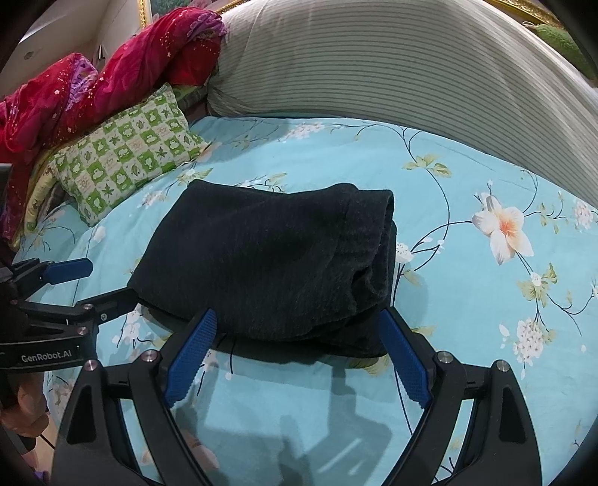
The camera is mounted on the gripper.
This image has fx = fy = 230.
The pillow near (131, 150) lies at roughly 35.2cm from the camera.
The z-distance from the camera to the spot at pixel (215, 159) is 40.9cm.
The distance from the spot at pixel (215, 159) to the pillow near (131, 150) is 19.2cm.
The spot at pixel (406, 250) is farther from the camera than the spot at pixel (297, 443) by 10.3cm.
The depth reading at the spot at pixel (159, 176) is 40.5cm.
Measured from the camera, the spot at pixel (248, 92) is 46.0cm away.
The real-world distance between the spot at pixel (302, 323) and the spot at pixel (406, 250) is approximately 14.7cm.
